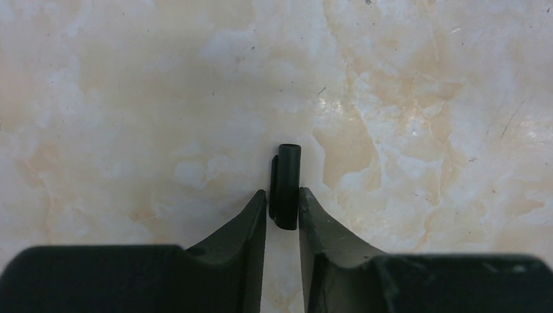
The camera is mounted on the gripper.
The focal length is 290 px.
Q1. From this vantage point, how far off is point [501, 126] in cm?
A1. 14.3 centimetres.

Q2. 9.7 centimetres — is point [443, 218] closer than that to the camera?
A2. No.

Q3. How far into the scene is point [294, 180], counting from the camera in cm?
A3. 14.4 centimetres.

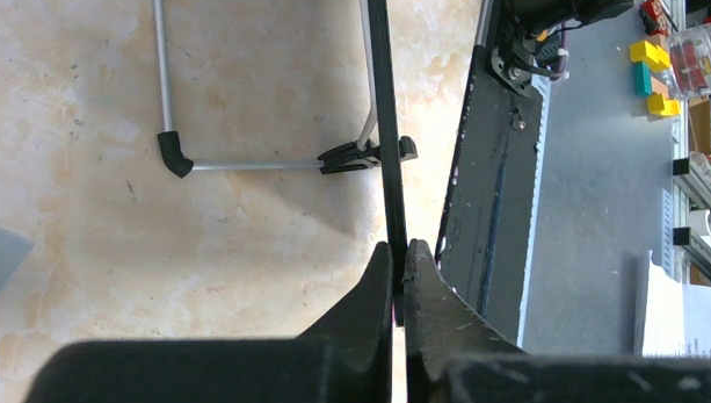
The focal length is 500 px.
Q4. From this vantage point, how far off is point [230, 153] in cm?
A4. 30.8 centimetres.

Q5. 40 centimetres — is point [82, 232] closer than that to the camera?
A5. Yes.

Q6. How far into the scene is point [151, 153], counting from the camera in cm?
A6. 27.9 centimetres.

